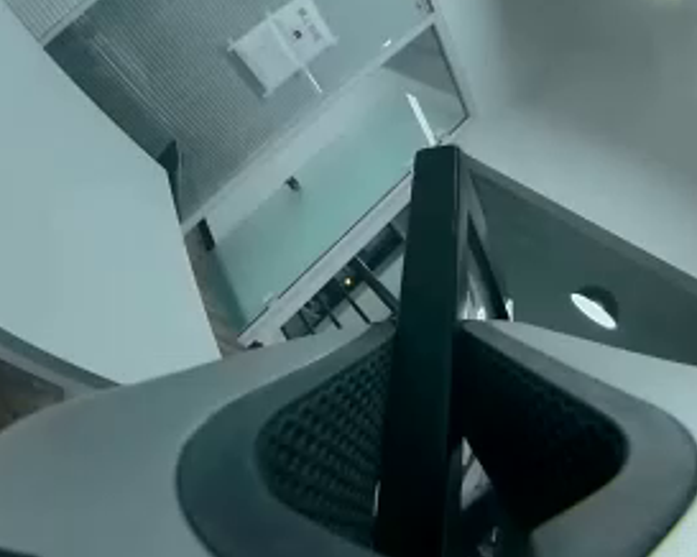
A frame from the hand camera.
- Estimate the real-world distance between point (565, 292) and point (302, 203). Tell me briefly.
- The actual distance between point (565, 292) and point (302, 203) is close to 3.07 m.
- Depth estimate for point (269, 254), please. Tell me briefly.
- The estimated depth of point (269, 254) from the camera is 3.18 m.
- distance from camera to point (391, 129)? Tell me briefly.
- Point (391, 129) has a depth from the camera of 3.02 m.
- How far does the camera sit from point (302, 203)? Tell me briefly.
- From the viewpoint of this photo, point (302, 203) is 3.21 m away.
